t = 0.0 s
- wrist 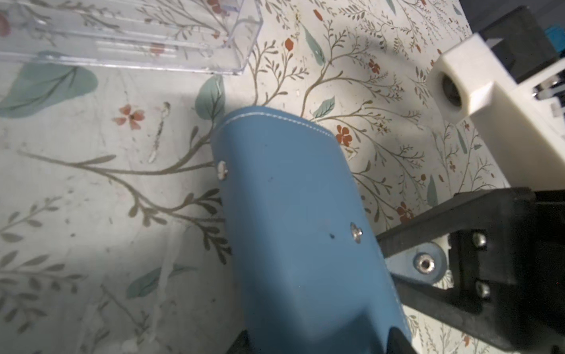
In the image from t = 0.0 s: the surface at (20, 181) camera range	102 mm
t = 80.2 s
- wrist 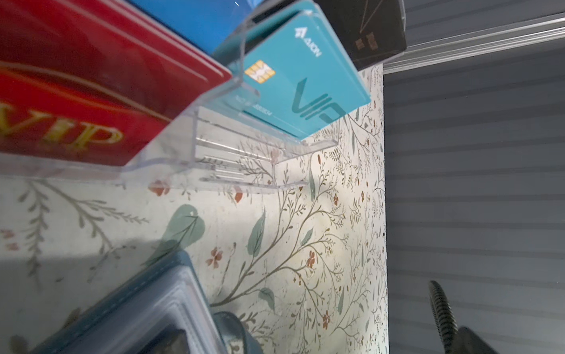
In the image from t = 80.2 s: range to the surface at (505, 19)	524 mm
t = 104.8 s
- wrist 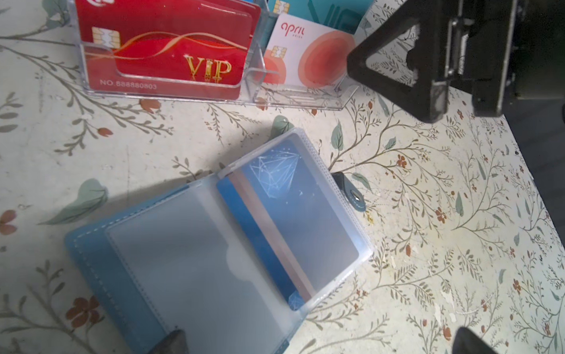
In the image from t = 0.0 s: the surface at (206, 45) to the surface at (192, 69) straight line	18 mm
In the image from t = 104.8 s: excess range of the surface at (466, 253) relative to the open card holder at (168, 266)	148 mm
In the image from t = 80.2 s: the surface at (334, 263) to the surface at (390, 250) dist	405 mm
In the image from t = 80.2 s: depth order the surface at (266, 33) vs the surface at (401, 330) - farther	The surface at (401, 330)
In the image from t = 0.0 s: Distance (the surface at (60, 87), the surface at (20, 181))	36 mm
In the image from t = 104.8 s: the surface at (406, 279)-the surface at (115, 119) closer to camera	The surface at (115, 119)
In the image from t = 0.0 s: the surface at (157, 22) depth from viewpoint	144 mm
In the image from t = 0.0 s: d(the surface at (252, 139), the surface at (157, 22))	88 mm
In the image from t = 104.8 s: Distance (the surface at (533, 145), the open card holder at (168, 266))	710 mm
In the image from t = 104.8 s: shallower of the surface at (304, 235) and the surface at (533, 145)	The surface at (304, 235)
